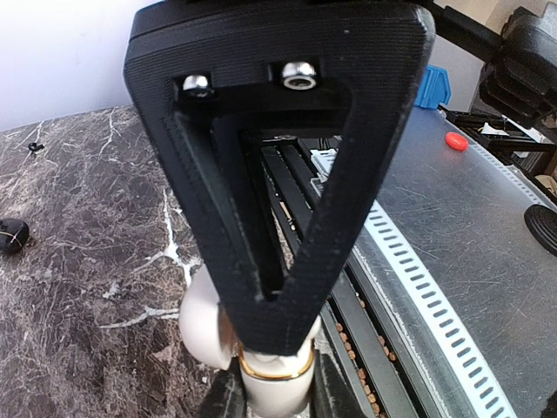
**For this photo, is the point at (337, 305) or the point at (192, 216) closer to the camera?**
the point at (192, 216)

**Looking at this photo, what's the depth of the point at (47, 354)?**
174mm

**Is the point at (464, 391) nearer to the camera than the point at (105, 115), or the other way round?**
the point at (464, 391)

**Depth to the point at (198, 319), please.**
71mm

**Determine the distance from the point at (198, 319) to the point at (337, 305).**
193mm

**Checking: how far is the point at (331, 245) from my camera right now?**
57mm

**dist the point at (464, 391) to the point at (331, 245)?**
230mm

